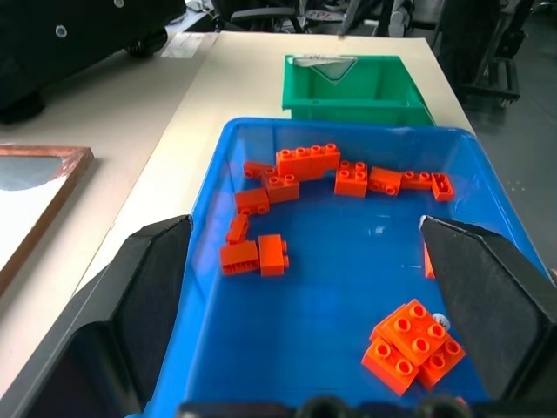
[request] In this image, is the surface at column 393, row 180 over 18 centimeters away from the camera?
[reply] Yes.
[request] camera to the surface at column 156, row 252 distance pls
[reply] 7.4 centimeters.
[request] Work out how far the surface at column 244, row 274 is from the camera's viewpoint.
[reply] 25.7 centimeters.
